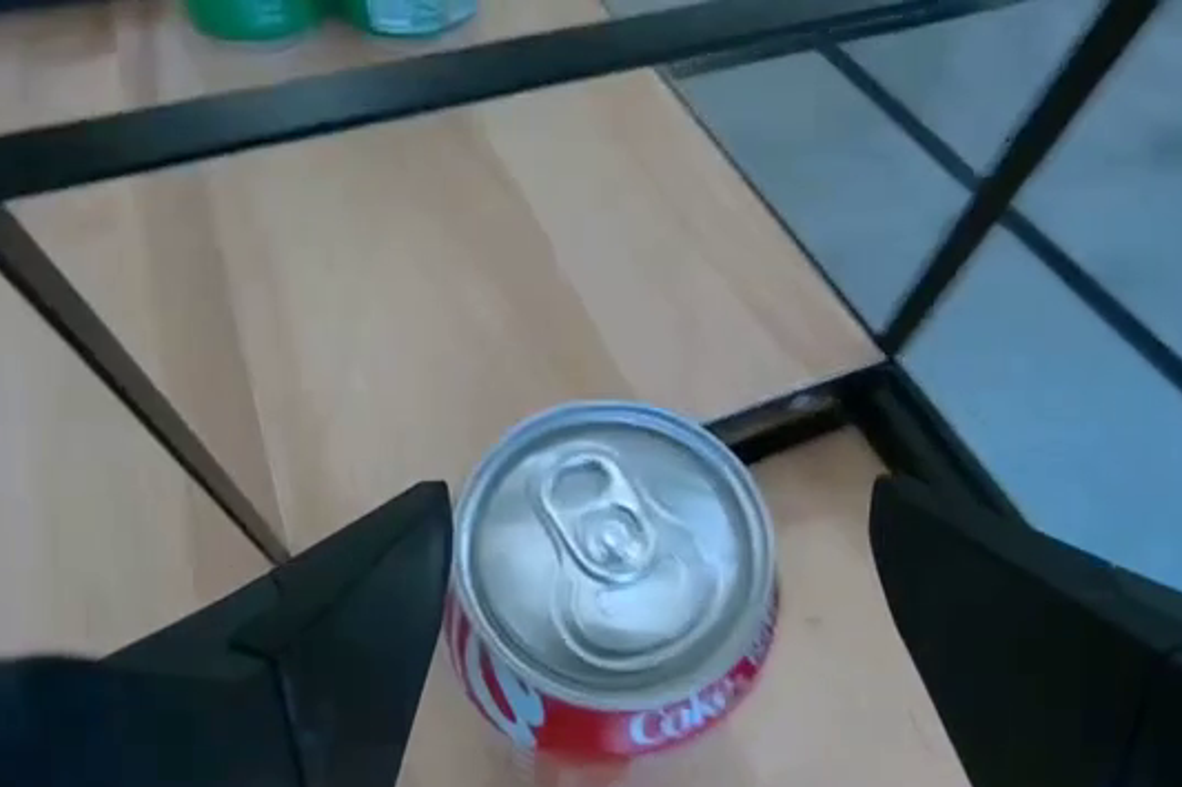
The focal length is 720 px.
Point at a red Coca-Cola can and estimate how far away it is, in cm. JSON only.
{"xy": [613, 581], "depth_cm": 10.4}
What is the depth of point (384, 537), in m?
0.086
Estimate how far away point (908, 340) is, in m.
0.240
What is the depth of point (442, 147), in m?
0.297
